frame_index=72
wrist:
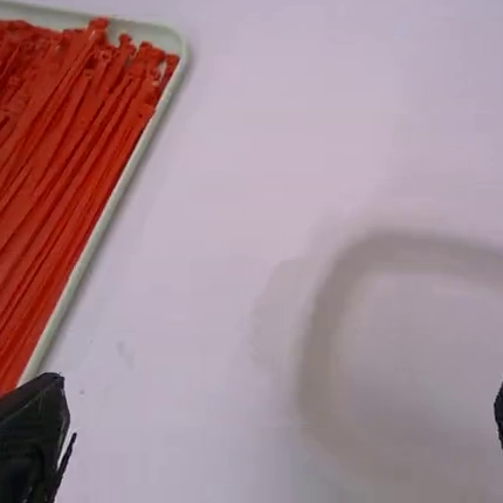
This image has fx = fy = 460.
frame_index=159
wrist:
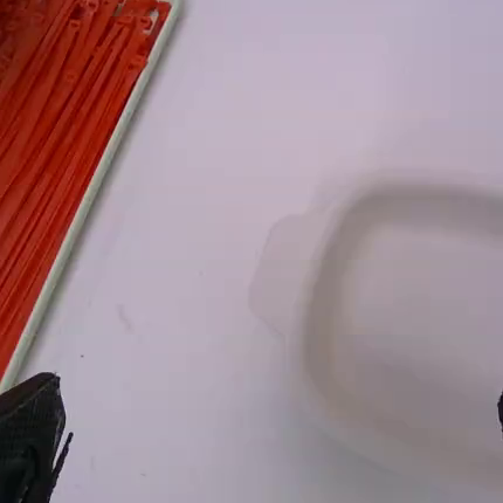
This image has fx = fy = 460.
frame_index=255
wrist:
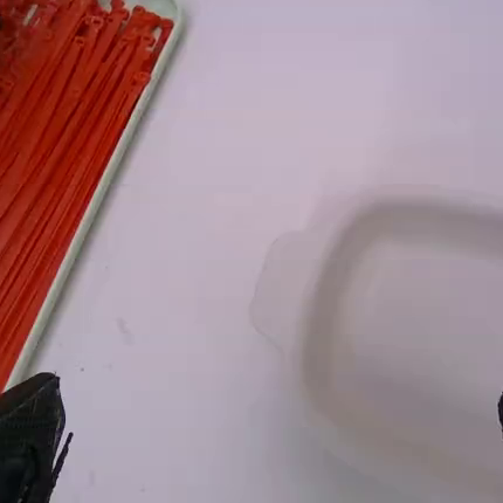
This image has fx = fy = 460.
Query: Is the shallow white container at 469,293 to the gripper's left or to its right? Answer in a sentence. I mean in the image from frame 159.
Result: The answer is right.
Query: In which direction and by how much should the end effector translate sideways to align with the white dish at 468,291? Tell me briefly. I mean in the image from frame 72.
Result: Best guess: 11.0 cm to the right.
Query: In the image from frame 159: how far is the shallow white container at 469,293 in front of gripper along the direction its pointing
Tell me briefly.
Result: 14.5 cm in the pointing direction.
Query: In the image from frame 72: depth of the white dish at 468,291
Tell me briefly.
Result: Looks like 27.4 cm.
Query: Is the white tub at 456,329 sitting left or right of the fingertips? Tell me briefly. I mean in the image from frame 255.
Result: My answer: right.
